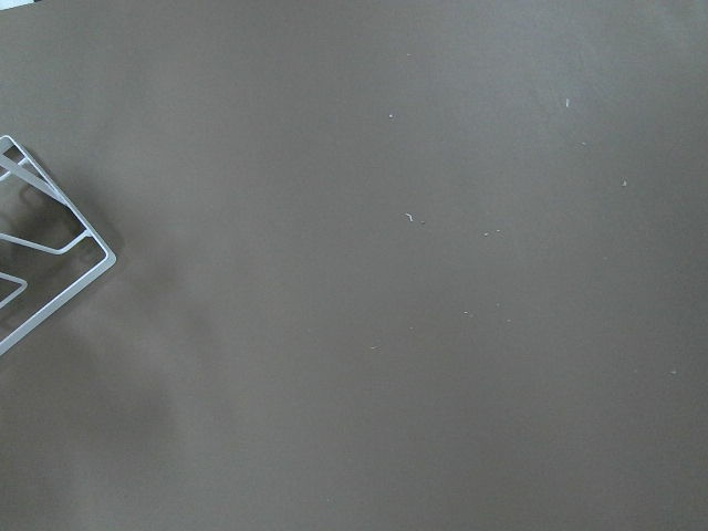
i need the depth for point [468, 32]
No need to be exact.
439 mm.
Checking: how far is point [468, 32] from point [294, 256]? No need to be exact.
243 mm.
How far away does point [294, 256] sit from the point where this was shot? No need to be exact.
397 mm.
Can you tell how far point [497, 111] is from the camera? No need to be exact.
425 mm.
Where along the depth axis is point [374, 372], counting from the camera? No need to be exact.
380 mm.
